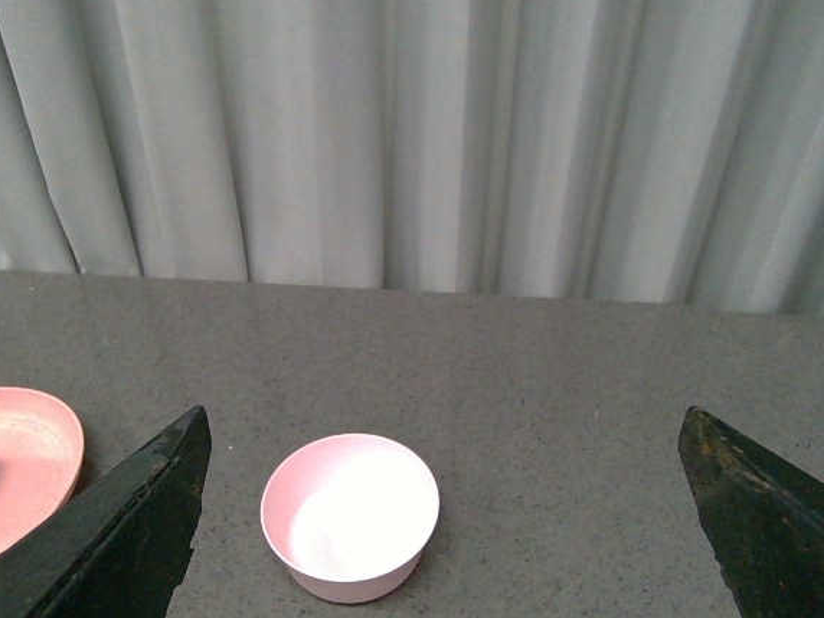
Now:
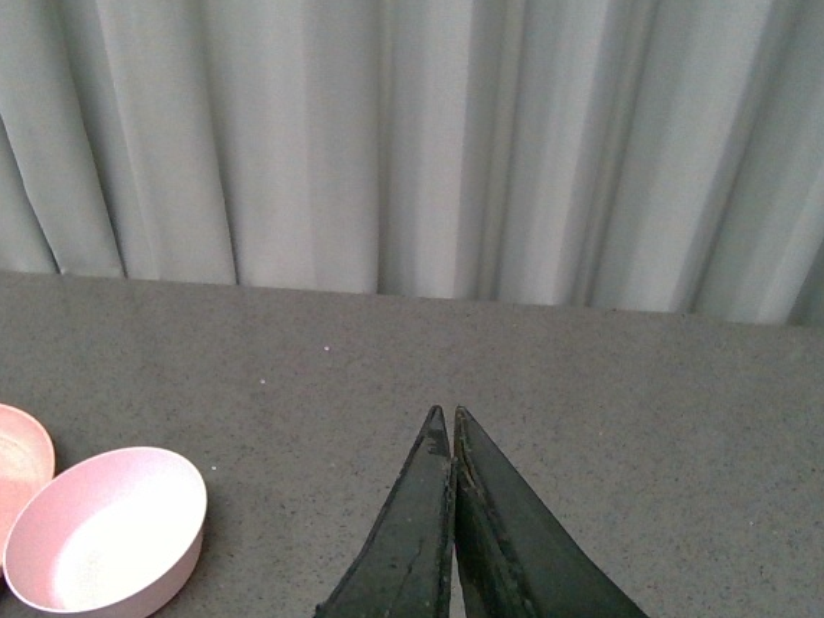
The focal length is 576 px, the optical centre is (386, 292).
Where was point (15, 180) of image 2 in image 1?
[38, 184]
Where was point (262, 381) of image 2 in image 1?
[275, 369]
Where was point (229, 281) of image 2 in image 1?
[241, 278]
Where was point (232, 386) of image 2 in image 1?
[246, 374]
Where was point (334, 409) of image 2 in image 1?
[343, 394]
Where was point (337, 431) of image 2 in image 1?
[346, 414]
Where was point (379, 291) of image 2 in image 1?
[384, 286]
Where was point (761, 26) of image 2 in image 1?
[742, 28]
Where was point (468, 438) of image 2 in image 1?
on the gripper
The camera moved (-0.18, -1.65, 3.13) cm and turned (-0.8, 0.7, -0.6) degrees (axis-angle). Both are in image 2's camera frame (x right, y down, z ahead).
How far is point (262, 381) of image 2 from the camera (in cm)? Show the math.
Same point in image 1: (275, 369)
Lens distortion: small
Without the rotation = (275, 369) rotated by (0.8, -0.7, 0.6) degrees = (267, 360)
Parallax in y = 360 - 381 = -21 px
Pixels from centre = 360 - 292 = 68 px
Depth = (focal length · move down - pixels from centre · move ahead) / parallax = (576 · (-1.65) - 68 · 3.13) / (-21) = (-950.4 - 212.84) / (-21) = -1163.24 / (-21) = 55.4 cm
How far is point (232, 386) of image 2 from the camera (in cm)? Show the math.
Same point in image 1: (246, 374)
Lens distortion: small
Without the rotation = (246, 374) rotated by (0.8, -0.7, 0.6) degrees = (238, 365)
Parallax in y = 365 - 386 = -21 px
Pixels from centre = 365 - 292 = 73 px
Depth = (focal length · move down - pixels from centre · move ahead) / parallax = (576 · (-1.65) - 73 · 3.13) / (-21) = (-950.4 - 228.49) / (-21) = -1178.89 / (-21) = 56.1 cm
